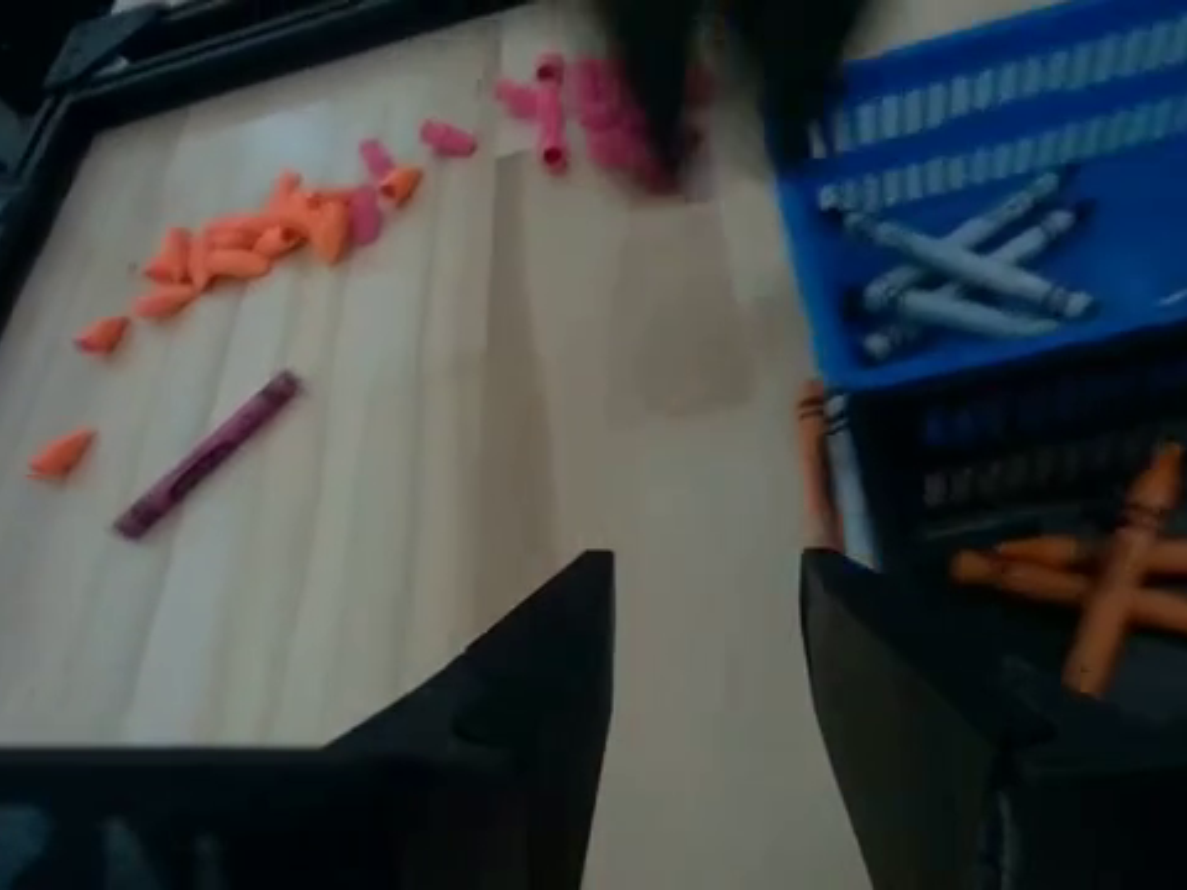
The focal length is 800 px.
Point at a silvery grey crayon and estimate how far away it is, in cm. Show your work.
Pixel: (960, 263)
Opposite edges: (826, 213), (1088, 311)
Apparent size = √((1088 - 826)² + (311 - 213)²) = 280 px
Real size ≈ 8.5 cm
Depth = focal length × real size / apparent size = 800 × 8.5 / 280 = 24.3 cm
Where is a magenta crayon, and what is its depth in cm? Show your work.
Pixel: (159, 503)
Opposite edges: (121, 535), (295, 377)
Apparent size = √((295 - 121)² + (535 - 377)²) = 235 px
Real size ≈ 8.2 cm
Depth = focal length × real size / apparent size = 800 × 8.2 / 235 = 27.9 cm
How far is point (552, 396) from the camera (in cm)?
27.2
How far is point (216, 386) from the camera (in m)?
0.32
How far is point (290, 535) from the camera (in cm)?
27.0
